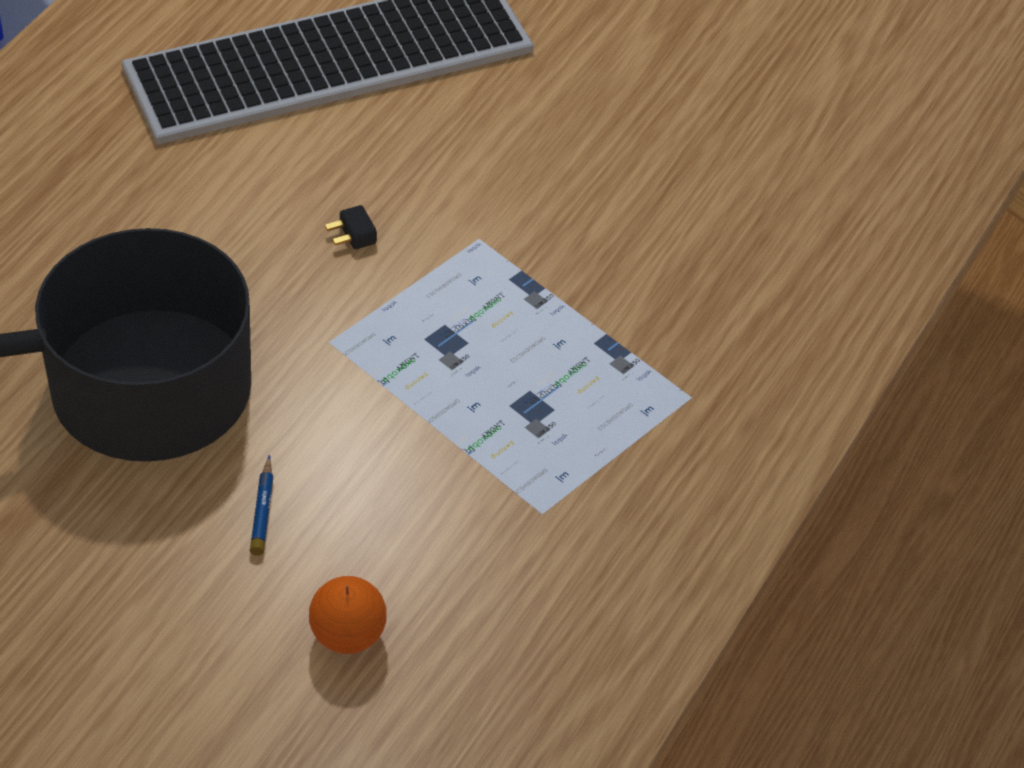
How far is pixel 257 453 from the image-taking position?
234.1 centimetres

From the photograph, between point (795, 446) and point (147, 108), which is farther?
point (147, 108)

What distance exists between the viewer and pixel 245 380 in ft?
7.716

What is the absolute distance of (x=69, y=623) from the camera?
2205 mm

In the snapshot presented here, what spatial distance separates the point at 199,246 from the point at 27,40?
482 millimetres

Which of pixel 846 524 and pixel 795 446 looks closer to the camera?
pixel 795 446

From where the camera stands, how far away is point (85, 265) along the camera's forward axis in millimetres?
2370

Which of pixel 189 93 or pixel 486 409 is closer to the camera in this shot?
pixel 486 409

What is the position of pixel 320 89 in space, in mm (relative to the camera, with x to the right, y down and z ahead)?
(-207, -319, 2657)

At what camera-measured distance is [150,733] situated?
2132 mm

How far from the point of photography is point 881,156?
8.674 ft

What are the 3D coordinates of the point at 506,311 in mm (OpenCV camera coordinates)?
(-6, -73, 2474)

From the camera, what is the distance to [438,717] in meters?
2.155

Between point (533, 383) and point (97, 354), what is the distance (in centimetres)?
42.9

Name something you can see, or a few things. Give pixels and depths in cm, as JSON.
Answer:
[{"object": "keyboard", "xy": [317, 61], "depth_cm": 268.7}, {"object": "marker", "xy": [262, 510], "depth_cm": 228.0}]

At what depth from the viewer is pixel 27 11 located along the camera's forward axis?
3.369 meters

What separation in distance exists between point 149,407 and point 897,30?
1017 millimetres

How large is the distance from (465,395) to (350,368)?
11.8cm
